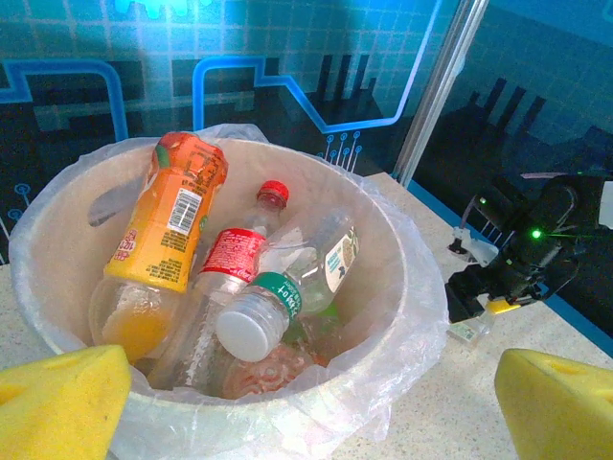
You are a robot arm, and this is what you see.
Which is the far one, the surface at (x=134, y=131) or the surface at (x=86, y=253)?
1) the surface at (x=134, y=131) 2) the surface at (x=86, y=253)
1
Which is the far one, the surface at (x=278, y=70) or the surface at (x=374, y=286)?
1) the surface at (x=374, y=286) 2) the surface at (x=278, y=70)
2
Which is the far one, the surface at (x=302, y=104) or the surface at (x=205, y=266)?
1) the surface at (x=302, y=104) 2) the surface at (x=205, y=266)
1
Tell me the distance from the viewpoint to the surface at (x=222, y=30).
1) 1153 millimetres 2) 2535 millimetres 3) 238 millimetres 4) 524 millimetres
4
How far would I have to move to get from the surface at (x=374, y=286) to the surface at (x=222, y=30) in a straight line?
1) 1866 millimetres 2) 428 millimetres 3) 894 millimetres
2
